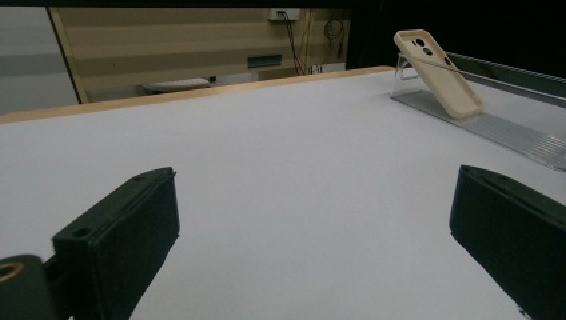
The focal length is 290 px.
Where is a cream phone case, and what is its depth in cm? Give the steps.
Position in the image: (449, 86)
Edges: (407, 31), (470, 114)
Size in pixels = sqrt((470 - 407)^2 + (114 - 31)^2) = 104 px
True size: about 17.1 cm
Distance = focal length * true size / size in pixels = 290 * 17.1 / 104 = 47.7 cm
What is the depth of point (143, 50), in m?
1.295
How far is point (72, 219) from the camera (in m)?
0.219
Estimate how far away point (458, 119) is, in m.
0.419
